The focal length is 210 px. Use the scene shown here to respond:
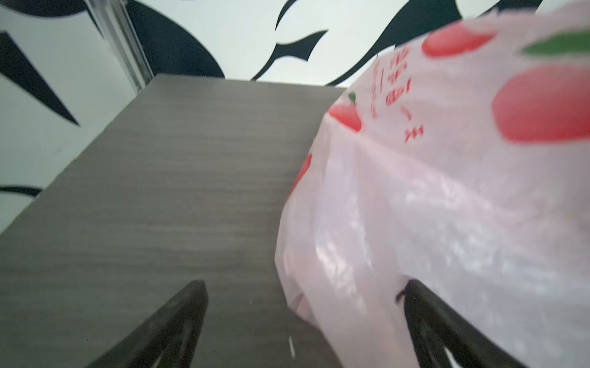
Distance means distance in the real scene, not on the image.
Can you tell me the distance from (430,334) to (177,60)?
0.47m

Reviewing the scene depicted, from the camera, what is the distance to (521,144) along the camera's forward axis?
86mm

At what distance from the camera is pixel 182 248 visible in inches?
6.79

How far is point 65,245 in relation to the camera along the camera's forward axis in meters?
0.17

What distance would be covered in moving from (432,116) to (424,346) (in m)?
0.11

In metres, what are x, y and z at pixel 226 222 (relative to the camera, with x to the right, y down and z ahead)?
(-0.068, 0.040, 0.192)

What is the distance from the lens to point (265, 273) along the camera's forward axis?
165mm

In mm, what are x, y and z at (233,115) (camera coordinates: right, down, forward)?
(-100, -88, 313)

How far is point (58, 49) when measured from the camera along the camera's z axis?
272 mm

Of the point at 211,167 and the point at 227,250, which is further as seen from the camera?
the point at 211,167

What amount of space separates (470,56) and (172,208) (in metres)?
0.25

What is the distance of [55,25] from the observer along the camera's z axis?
268 mm

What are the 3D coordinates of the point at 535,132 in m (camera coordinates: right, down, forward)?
(0.096, -0.017, 0.084)

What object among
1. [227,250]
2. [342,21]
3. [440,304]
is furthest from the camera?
[342,21]

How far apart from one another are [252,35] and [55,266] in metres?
0.37

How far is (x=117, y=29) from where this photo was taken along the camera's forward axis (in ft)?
1.08

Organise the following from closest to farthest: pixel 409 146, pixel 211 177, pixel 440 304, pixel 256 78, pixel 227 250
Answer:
pixel 440 304 → pixel 409 146 → pixel 227 250 → pixel 211 177 → pixel 256 78

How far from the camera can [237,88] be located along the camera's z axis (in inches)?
14.54

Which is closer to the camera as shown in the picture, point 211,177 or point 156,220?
point 156,220

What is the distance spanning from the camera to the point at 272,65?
1.292 ft

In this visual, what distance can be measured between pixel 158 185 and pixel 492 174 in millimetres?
263

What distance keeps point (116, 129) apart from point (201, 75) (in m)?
0.18

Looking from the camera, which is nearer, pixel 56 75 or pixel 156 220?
pixel 156 220
